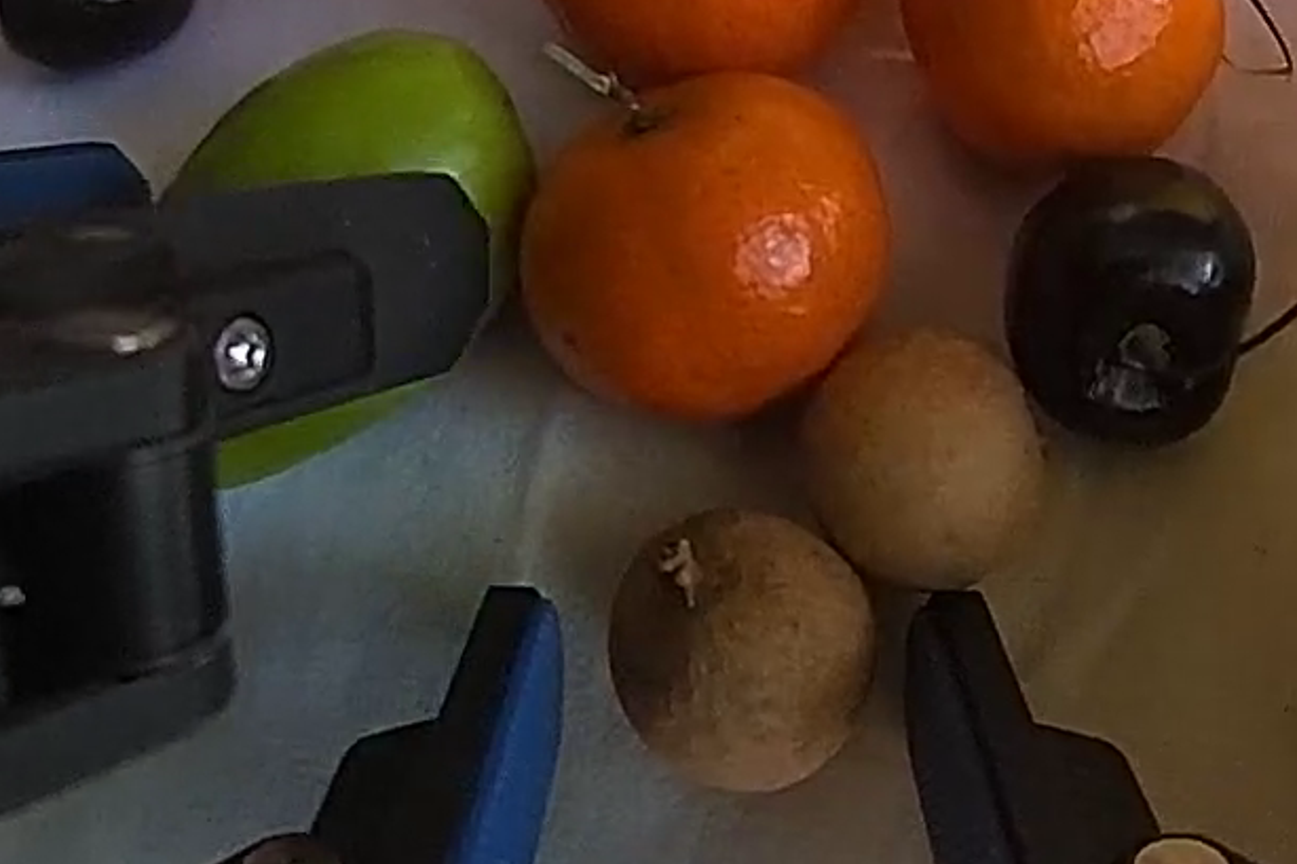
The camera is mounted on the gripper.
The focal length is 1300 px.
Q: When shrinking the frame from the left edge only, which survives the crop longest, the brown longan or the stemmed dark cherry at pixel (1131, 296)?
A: the stemmed dark cherry
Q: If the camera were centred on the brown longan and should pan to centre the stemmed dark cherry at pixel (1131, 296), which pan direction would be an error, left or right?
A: left
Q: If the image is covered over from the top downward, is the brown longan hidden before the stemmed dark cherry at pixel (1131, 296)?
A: no
